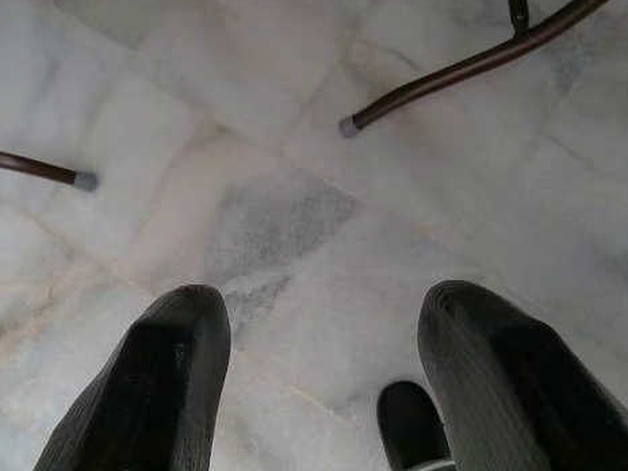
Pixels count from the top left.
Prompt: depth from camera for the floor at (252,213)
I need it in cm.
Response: approximately 75.3 cm

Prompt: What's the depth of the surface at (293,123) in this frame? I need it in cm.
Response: approximately 78.5 cm

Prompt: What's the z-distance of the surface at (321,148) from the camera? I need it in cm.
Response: approximately 76.8 cm

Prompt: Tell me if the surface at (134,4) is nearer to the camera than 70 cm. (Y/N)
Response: N

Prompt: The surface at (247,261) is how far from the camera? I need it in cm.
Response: approximately 73.5 cm

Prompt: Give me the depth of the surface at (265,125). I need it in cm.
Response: approximately 79.0 cm

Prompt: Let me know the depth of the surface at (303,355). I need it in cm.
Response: approximately 69.2 cm

